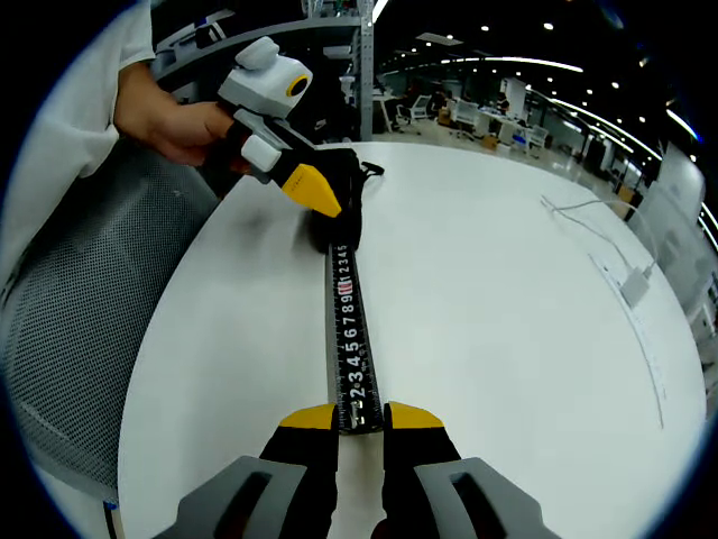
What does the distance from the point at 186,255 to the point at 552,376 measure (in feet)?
1.300

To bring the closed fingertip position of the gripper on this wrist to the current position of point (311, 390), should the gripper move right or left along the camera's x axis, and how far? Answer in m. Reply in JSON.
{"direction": "left", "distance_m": 0.036}

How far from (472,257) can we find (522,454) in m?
0.182

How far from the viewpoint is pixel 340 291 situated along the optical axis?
6.72 inches

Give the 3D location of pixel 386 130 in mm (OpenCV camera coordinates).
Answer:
(407, -2563, 3346)

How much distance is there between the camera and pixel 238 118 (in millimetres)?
136

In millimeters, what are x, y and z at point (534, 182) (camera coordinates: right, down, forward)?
(384, -228, 390)

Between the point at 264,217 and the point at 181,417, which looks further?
the point at 264,217

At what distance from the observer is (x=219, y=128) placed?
0.452 ft

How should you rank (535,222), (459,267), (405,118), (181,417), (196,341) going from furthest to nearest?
(405,118), (535,222), (459,267), (196,341), (181,417)

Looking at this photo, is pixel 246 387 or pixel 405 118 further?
pixel 405 118

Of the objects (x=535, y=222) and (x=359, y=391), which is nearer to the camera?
(x=359, y=391)

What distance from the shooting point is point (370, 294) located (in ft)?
0.615

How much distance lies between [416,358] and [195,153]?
25.8 cm

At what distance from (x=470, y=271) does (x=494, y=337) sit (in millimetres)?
69

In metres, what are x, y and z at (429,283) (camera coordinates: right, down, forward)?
(0.057, -0.001, 0.195)

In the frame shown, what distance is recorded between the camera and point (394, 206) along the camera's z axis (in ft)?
0.905

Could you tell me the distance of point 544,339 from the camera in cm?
15.6

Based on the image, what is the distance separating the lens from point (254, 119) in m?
0.143

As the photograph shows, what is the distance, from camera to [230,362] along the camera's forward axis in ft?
0.477

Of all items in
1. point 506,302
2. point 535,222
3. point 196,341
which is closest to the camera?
point 196,341

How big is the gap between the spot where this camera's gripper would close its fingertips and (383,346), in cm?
4.0

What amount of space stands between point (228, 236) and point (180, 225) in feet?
0.316

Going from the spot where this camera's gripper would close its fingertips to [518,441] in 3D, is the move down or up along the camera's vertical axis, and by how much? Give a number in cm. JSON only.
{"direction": "down", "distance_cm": 4.3}

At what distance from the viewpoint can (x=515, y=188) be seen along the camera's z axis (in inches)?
13.68

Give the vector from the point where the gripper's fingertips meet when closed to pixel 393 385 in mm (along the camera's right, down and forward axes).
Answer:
(16, 2, 15)
